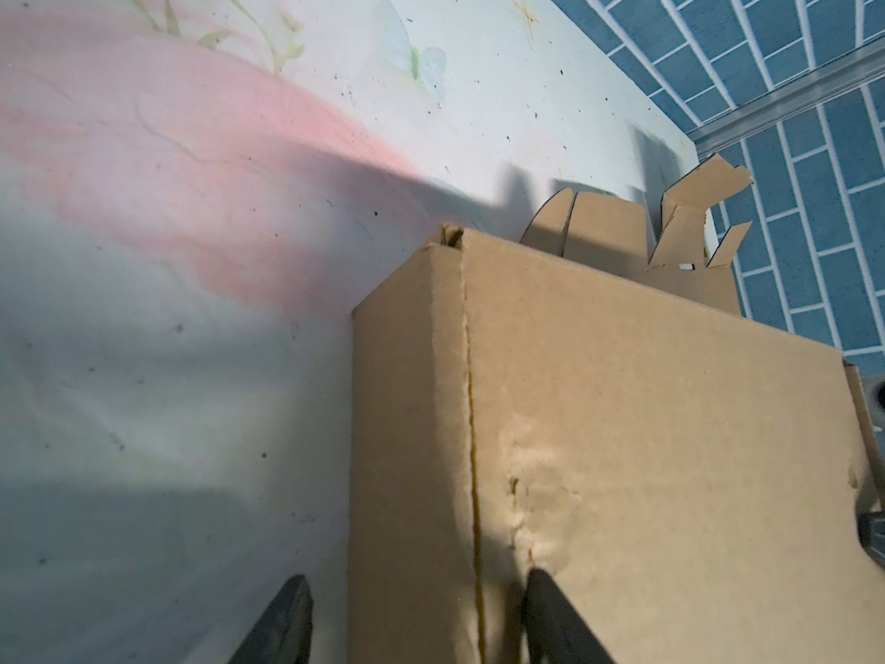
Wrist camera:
Q1. Robot, is the box at <600, 432> under 1.2 inches from your finger tips?
A1. no

